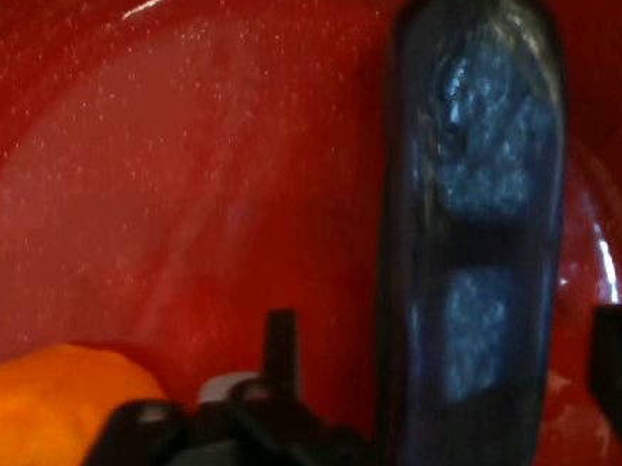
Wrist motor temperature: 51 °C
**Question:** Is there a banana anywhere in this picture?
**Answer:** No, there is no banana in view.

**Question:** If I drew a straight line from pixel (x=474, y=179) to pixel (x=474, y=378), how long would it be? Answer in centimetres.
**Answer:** 4.3

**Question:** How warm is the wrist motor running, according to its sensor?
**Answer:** 51 °C

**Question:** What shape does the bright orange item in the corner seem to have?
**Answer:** Rounded, with a curved top

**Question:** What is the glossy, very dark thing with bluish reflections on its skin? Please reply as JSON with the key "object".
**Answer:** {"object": "eggplant"}

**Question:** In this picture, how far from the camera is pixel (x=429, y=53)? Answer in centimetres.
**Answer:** 19.5

